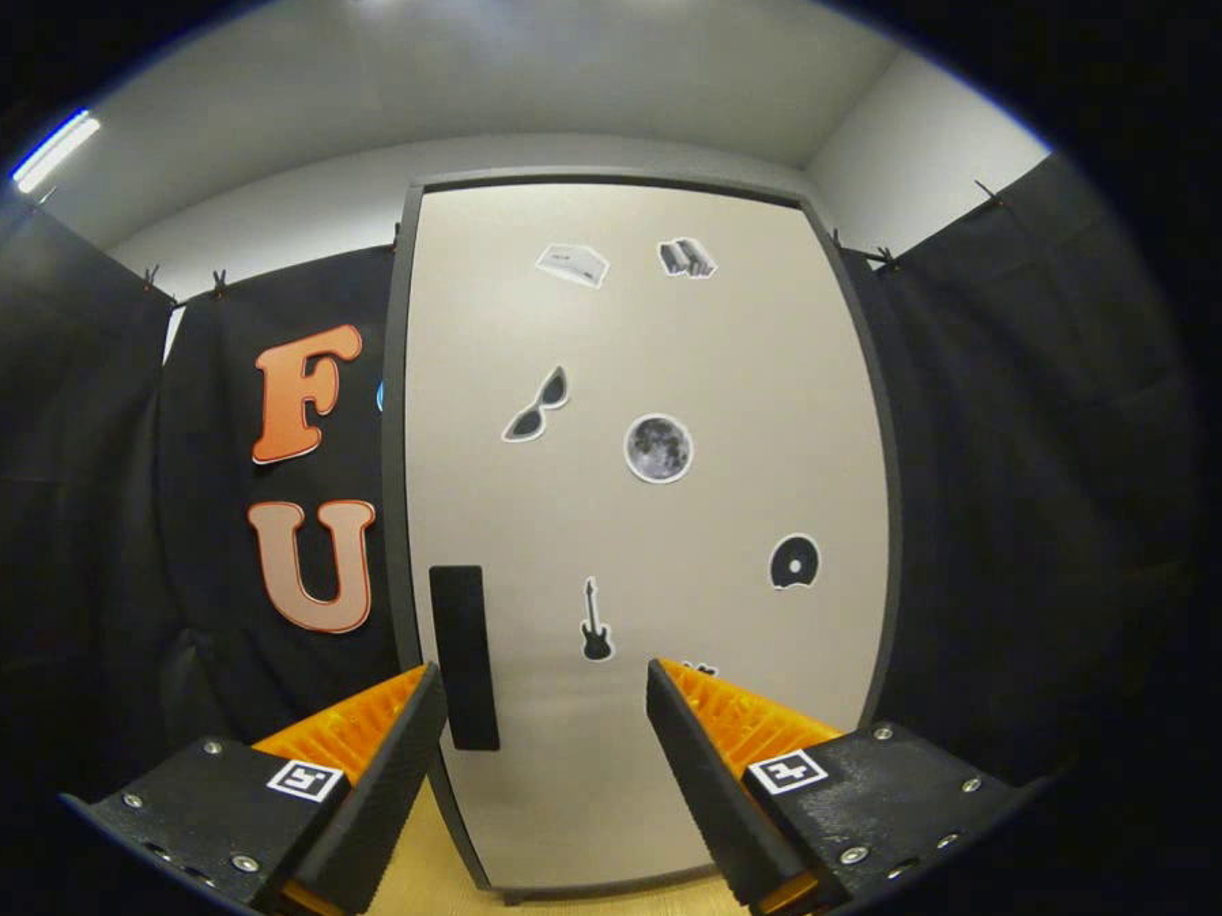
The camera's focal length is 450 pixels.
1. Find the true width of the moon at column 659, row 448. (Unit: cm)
4.7 centimetres
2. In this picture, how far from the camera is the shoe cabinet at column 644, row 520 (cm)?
27.4 centimetres
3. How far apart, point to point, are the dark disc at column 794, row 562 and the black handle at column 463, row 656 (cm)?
23.4 centimetres
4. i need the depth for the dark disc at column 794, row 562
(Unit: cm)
26.5 centimetres
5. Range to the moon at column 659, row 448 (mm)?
278 millimetres
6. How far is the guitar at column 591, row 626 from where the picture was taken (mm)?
270 millimetres
